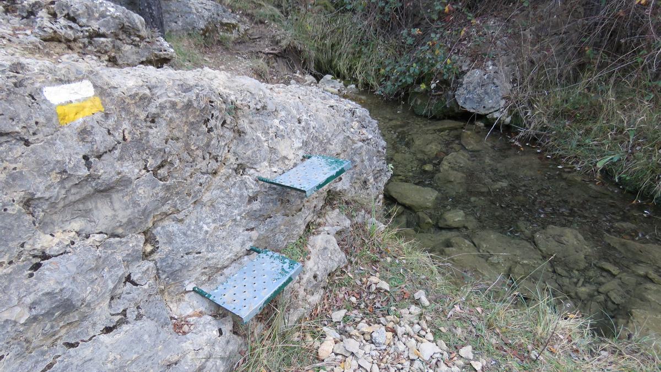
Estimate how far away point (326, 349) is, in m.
1.814
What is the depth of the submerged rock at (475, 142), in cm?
462.5
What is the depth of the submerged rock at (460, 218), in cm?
339.6
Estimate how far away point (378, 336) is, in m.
1.899
